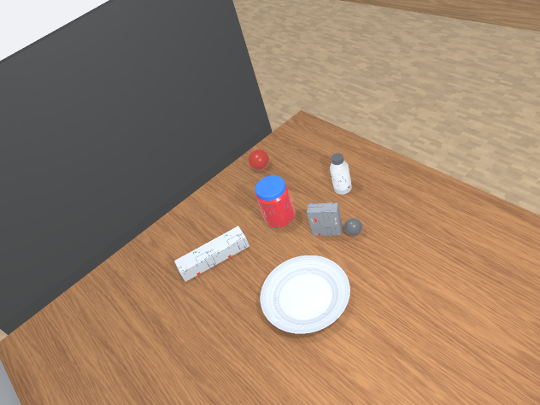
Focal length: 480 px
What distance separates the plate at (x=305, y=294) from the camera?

107.1 centimeters

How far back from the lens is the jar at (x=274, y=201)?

115.9 centimeters

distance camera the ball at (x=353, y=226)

112.5 centimeters

